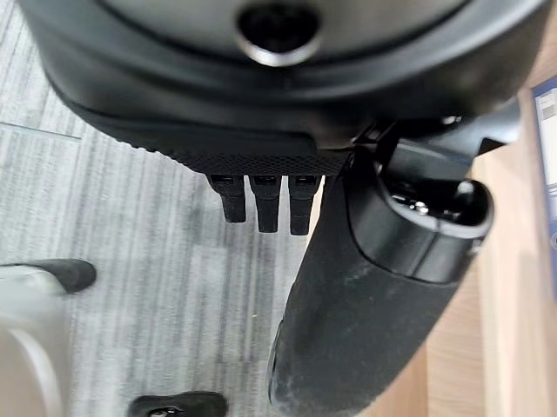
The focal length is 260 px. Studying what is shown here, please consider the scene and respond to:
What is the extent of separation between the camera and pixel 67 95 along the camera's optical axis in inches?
2.01

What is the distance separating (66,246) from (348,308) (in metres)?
0.63

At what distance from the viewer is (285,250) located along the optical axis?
0.66 metres

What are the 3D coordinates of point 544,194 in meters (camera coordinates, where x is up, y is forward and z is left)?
(0.031, 0.342, -0.328)

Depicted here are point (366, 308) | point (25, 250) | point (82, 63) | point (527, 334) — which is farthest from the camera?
point (25, 250)

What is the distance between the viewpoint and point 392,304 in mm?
63

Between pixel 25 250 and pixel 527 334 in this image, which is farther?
pixel 25 250

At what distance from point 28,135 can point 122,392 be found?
1.739 ft

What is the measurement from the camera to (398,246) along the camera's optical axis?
0.182ft

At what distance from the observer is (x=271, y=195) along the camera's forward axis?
0.453 ft

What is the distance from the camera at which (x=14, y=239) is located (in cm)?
48.1

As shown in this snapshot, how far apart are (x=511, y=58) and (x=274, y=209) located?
12.8cm

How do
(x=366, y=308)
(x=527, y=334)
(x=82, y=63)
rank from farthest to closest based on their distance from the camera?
1. (x=527, y=334)
2. (x=366, y=308)
3. (x=82, y=63)

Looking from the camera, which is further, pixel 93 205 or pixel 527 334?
pixel 93 205

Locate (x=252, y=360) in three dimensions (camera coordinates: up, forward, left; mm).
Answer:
(-321, 597, 88)

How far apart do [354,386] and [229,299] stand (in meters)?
0.56

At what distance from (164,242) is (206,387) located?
319mm

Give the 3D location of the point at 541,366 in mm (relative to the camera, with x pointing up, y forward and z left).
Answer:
(-168, 295, -283)

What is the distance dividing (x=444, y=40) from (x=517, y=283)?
358 millimetres

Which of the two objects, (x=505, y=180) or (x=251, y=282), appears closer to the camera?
(x=505, y=180)

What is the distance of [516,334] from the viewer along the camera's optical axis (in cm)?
28.4

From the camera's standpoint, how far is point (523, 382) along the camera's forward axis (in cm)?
27.9

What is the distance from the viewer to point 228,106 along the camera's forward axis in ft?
0.16
